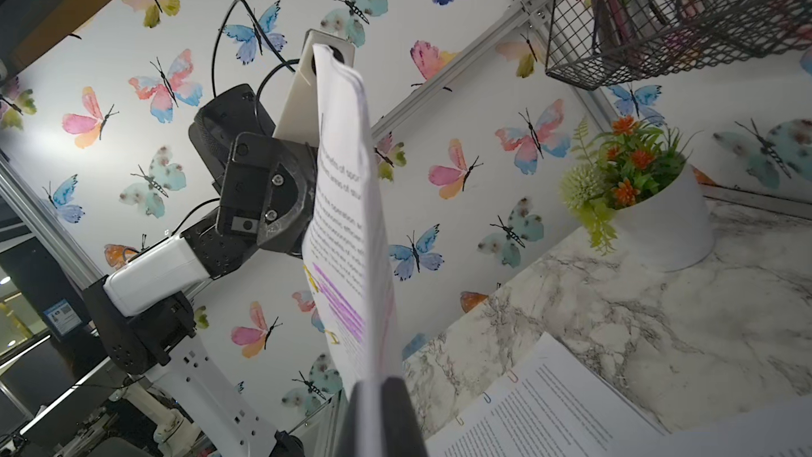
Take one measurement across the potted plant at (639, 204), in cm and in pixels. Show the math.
True size ≈ 15.3 cm
Edge pixels: (628, 248), (659, 127)
Apparent size = sqrt((659 - 628)^2 + (248 - 127)^2) = 125 px
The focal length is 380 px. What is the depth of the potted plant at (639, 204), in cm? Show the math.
Depth = focal length * true size / apparent size = 380 * 15.3 / 125 = 46.5 cm
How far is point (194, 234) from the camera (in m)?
0.36
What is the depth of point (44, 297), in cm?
85.6
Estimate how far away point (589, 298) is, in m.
0.57
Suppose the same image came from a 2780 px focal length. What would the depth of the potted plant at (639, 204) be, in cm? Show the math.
Depth = focal length * true size / apparent size = 2780 * 15.3 / 125 = 340.3 cm
